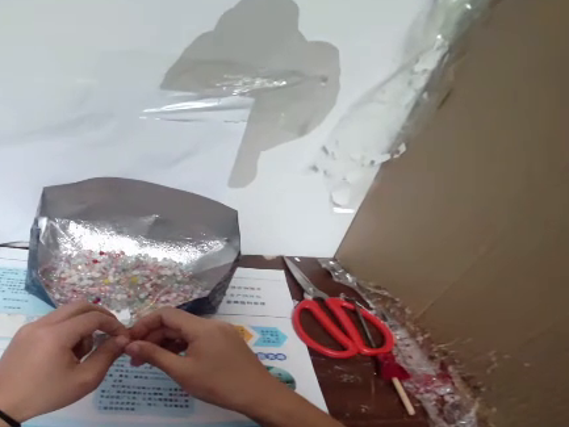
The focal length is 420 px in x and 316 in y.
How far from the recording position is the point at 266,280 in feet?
1.619

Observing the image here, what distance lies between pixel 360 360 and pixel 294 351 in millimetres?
66

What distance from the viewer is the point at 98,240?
1.457ft

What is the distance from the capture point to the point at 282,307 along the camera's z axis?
1.471 ft

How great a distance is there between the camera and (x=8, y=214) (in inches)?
15.28

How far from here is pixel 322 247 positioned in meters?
0.562

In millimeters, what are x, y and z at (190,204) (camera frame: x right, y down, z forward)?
(-95, -16, 454)

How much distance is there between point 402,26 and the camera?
405 mm

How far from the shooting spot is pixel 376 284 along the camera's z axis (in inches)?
19.61

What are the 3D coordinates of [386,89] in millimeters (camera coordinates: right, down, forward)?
(74, -127, 439)

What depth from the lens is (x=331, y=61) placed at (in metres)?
0.412

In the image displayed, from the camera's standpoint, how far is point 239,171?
45.9 cm

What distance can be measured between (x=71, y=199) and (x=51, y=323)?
0.221 metres

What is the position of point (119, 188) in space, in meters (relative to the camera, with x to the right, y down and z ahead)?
(-0.164, -0.040, 0.430)
